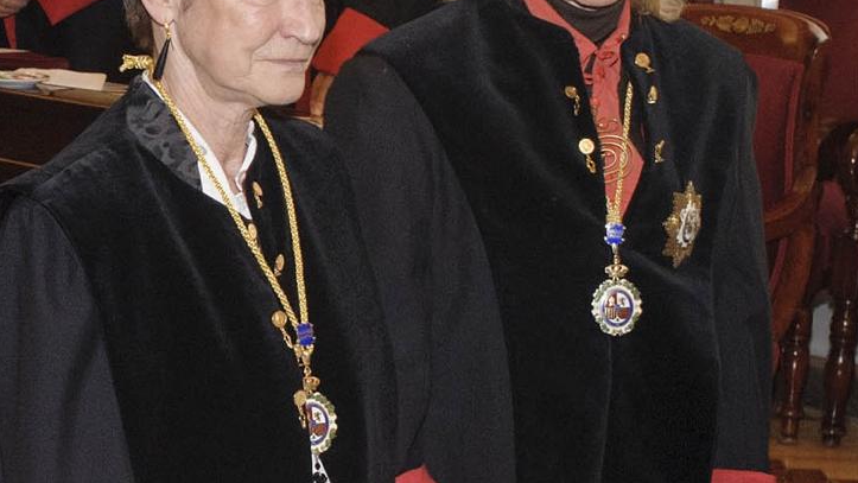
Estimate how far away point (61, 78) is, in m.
3.750
